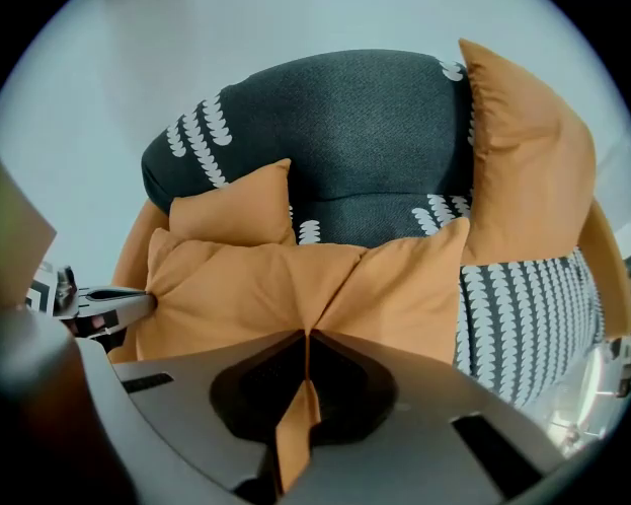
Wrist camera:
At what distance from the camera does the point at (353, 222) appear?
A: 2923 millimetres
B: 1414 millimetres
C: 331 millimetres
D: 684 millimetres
C
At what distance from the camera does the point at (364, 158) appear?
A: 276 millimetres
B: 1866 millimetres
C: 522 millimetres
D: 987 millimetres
A
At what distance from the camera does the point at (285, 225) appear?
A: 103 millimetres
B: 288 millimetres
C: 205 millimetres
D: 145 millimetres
B
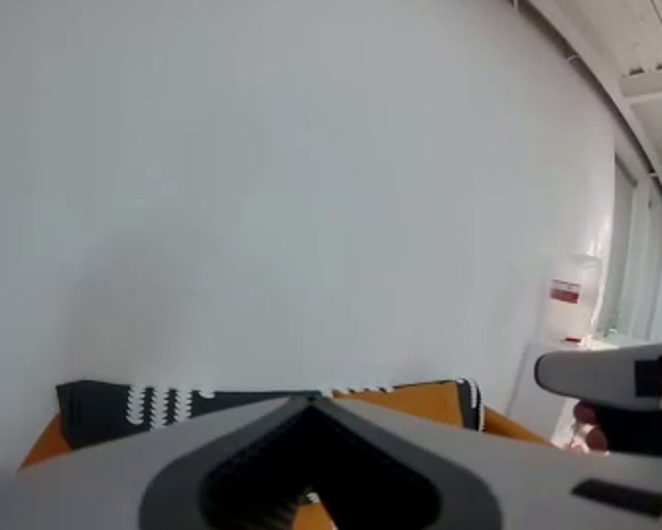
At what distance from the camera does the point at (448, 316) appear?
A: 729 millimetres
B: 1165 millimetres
B
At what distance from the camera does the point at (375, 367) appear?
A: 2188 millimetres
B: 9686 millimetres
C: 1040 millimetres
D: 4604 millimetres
C
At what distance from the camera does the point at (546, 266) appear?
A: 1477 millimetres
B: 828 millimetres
A
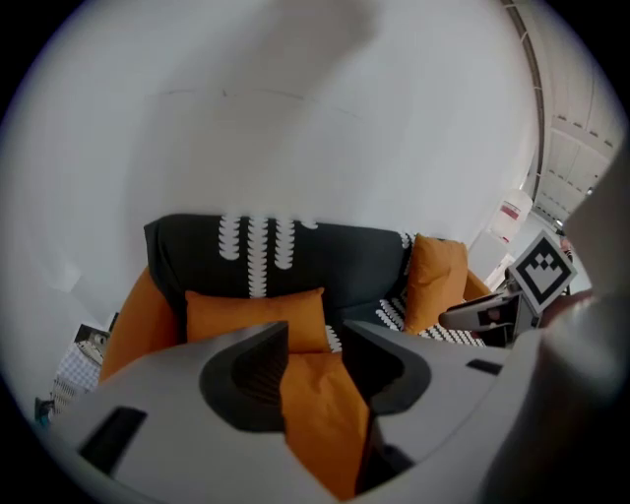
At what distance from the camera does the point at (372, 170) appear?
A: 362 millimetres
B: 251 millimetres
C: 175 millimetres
A
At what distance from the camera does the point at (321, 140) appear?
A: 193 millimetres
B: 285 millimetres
B
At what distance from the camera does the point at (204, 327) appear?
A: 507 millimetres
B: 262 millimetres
B
